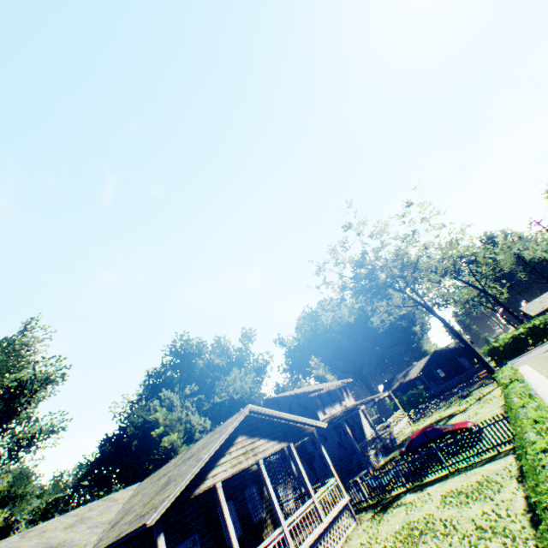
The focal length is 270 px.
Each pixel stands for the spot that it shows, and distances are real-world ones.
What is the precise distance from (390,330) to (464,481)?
67976mm

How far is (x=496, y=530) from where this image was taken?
7852 mm

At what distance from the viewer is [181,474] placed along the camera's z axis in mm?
9977

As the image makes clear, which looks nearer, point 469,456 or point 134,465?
point 469,456

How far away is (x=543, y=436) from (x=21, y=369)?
44504mm

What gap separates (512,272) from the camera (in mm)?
78375

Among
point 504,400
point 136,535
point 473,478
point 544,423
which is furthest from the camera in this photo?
point 504,400

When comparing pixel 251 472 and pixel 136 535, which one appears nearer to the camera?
pixel 136 535

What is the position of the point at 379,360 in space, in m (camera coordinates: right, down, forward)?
(30.42, 24.75, 78.81)

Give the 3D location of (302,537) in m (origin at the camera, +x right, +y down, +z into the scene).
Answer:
(1.31, 12.06, 12.55)

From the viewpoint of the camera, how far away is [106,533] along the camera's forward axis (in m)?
10.5

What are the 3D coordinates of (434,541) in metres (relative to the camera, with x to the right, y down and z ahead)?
(5.17, 8.62, 8.83)

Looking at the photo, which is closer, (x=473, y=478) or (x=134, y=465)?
(x=473, y=478)

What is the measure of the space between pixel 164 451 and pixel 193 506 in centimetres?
2462

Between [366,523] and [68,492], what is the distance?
69322mm

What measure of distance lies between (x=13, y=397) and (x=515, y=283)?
110130mm

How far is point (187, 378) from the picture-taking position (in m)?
45.2

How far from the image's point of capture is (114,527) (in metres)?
10.3

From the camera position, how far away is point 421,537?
9.53 meters

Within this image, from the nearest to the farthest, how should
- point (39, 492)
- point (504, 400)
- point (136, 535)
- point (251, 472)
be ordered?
point (136, 535), point (504, 400), point (251, 472), point (39, 492)

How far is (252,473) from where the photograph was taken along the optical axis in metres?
17.3

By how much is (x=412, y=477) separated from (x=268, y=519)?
8613 mm

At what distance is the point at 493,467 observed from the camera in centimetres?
1162
